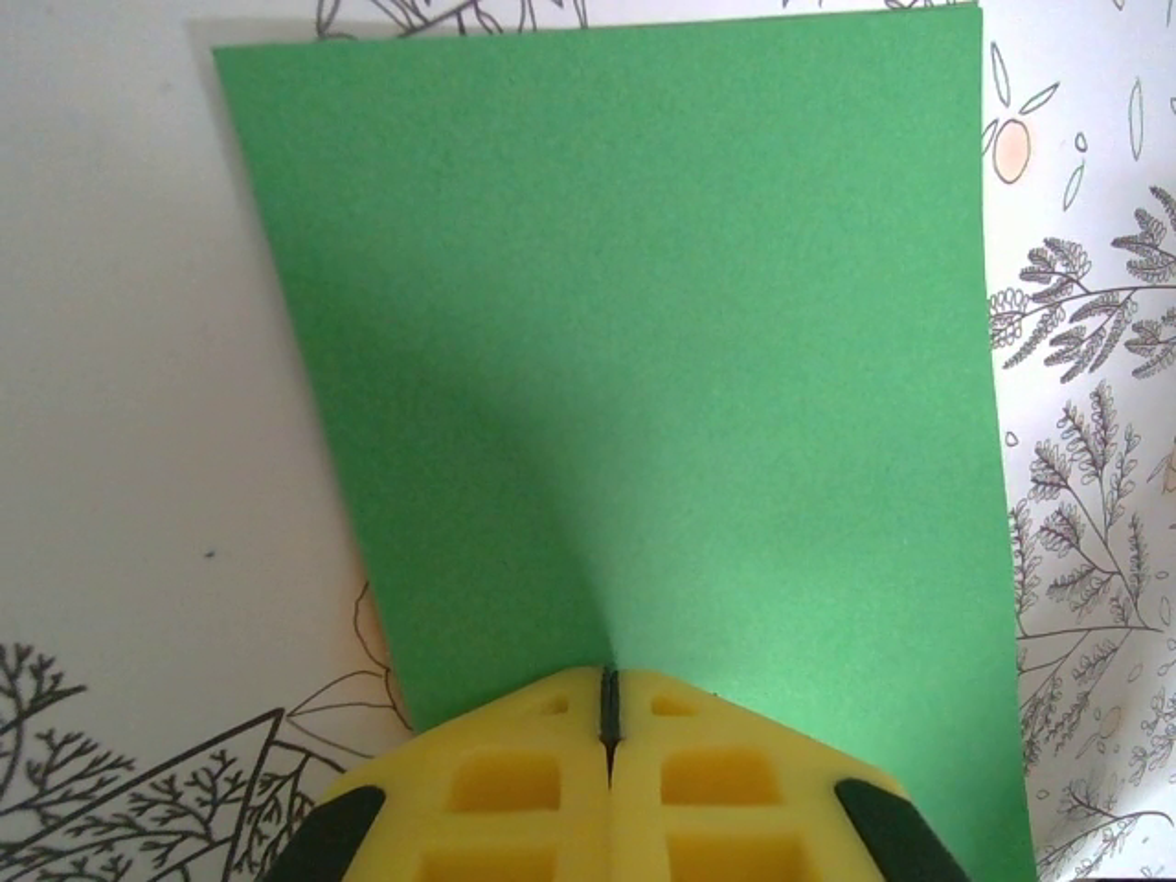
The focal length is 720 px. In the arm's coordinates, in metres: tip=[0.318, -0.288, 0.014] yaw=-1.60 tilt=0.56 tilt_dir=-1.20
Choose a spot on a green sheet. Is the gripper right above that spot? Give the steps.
Green sheet: pixel (634, 293)
Going straight down, the gripper lands at: (605, 701)
Offset right in the image: about 0.004 m
Offset up in the image: about 0.053 m
Image right, in the arm's axes = (cos(yaw), sin(yaw)) = (cos(-1.60), sin(-1.60)) = (-0.029, -1.000)
Image up, in the arm's axes = (-sin(yaw), cos(yaw)) = (1.000, -0.029)
Move = offset right * image right + offset up * image up = 0.004 * (-0.029, -1.000) + 0.053 * (1.000, -0.029) = (0.053, -0.006) m
Goal = tip + move = (0.318, -0.288) + (0.053, -0.006) = (0.371, -0.294) m
Distance to move = sqrt(0.053^2 + (-0.006)^2) = 0.053 m
Lined up (within 0.02 m)? 0.053 >= 0.02, so no
